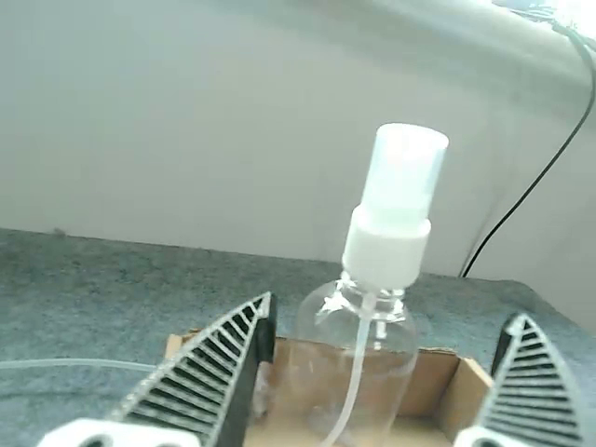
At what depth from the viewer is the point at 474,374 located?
213mm

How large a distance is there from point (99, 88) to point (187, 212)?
120 mm

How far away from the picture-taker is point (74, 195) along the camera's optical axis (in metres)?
0.35

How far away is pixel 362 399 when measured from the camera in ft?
0.42

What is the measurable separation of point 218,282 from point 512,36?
0.33m

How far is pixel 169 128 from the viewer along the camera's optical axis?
349 mm

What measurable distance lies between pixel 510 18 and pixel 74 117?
0.37 meters

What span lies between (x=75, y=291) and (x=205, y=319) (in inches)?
3.41

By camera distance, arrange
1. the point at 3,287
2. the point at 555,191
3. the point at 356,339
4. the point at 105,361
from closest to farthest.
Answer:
the point at 356,339, the point at 105,361, the point at 3,287, the point at 555,191

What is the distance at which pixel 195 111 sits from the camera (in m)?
0.35

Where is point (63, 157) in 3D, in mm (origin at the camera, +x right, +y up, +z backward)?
(-195, 52, -335)

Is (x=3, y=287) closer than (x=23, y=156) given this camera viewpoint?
Yes

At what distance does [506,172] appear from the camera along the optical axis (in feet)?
1.50

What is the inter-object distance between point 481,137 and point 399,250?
36.6 centimetres

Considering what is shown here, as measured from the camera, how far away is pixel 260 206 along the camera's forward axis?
39.4 cm

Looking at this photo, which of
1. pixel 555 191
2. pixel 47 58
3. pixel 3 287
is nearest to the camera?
pixel 3 287

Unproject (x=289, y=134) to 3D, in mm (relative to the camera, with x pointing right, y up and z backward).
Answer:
(-18, 81, -378)

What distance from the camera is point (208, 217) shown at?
38.3 centimetres

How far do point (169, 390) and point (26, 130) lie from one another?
31.8cm

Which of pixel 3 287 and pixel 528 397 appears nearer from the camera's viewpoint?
pixel 528 397

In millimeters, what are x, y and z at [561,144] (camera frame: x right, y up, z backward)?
(275, 86, -460)

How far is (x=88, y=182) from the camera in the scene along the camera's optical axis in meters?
0.35

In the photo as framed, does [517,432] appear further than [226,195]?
No
